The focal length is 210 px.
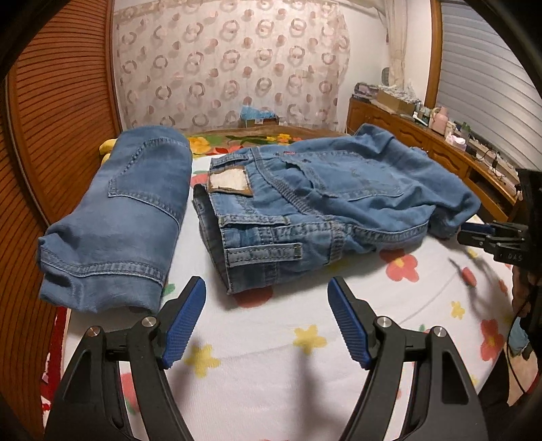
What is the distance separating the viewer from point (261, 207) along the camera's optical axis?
20.9 centimetres

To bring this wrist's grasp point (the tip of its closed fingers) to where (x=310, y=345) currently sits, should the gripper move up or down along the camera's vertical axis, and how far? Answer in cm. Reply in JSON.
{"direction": "down", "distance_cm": 5.0}

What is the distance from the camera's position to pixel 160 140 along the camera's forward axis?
26.0 cm

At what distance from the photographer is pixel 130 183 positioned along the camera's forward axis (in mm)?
196

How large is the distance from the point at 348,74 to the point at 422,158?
2.166m

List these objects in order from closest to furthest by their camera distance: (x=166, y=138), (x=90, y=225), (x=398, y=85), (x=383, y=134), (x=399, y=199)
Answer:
(x=90, y=225) < (x=399, y=199) < (x=166, y=138) < (x=383, y=134) < (x=398, y=85)

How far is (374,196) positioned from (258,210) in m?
0.132

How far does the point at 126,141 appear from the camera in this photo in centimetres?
25.1

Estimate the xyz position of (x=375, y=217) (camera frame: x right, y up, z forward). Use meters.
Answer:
(0.108, 0.012, 0.185)

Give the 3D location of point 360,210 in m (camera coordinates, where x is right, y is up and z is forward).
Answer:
(0.091, 0.018, 0.186)

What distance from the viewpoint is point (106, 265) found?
0.133 meters

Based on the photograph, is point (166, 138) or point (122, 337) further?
point (166, 138)

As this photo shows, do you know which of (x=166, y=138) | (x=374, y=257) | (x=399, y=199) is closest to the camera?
(x=374, y=257)

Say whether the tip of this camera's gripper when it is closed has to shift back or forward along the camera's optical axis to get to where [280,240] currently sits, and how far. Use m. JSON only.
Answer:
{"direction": "forward", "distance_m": 0.027}

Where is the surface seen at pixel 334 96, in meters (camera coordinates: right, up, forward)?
(0.724, 1.392, 1.794)

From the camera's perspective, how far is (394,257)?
0.192 m

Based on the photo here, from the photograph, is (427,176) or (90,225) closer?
(90,225)

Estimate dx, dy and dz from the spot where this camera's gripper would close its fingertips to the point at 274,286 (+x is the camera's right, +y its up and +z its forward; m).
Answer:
(0.008, -0.013, 0.040)

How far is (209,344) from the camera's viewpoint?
0.436ft

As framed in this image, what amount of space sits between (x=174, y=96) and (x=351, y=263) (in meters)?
2.064

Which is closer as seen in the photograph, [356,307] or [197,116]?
[356,307]

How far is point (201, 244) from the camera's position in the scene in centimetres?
20.6

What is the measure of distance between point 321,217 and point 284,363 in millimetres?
123

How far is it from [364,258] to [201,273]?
157 mm

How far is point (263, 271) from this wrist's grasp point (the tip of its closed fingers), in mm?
24

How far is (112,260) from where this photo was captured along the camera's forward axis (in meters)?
0.137

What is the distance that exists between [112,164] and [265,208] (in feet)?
0.763
